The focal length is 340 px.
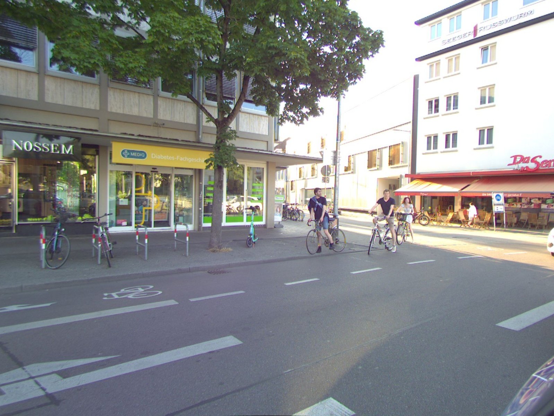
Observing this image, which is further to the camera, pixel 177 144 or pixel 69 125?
pixel 177 144

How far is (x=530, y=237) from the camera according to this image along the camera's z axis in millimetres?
14828

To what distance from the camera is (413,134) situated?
29197mm

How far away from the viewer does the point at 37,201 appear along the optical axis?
11667 mm

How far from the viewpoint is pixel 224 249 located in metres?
9.65

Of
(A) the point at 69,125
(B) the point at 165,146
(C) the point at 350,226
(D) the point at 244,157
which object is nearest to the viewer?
(A) the point at 69,125

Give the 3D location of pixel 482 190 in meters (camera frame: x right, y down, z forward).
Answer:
(12.84, -1.07, 21.85)

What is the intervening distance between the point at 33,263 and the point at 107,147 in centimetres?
575

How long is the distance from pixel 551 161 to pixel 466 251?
14.9 metres

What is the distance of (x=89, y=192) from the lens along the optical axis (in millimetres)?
12508

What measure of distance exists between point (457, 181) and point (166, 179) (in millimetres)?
19960

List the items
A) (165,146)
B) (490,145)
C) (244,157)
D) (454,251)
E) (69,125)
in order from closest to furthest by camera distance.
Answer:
(69,125) → (454,251) → (165,146) → (244,157) → (490,145)

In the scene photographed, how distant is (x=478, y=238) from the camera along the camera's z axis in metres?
13.9

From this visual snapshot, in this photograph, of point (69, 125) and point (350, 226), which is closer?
point (69, 125)

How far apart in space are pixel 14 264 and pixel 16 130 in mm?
4159

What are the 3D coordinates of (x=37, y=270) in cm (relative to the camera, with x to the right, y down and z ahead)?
(-474, 118, 668)

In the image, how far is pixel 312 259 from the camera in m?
9.10

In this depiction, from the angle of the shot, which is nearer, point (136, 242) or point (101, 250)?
point (101, 250)

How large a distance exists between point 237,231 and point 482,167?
20.2 metres

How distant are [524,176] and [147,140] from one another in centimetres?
2296

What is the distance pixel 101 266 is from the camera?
23.4 feet

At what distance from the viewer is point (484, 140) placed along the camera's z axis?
25.3 m

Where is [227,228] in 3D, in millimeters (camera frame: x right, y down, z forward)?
(-2147, 871, 14719)
